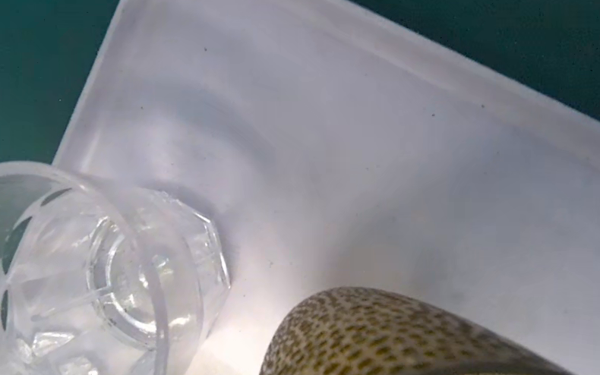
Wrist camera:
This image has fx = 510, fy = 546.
Operator: Find the distance between pixel (478, 291) and the camera.
Robot: 198 millimetres
Operator: I want to know how far pixel (21, 56) is from the camera.
Robot: 227 millimetres
Operator: Tell me whether pixel (90, 6) is closer to the camera than pixel (6, 175).
Robot: No
Operator: Estimate the real-world distance between pixel (90, 6) and pixel (374, 149).
Robot: 137 millimetres
Operator: How far is pixel (2, 60) from where the picture was taken?
Robot: 228 millimetres
Operator: Find out if pixel (157, 102) is farther than 100 millimetres from the camera
Robot: Yes
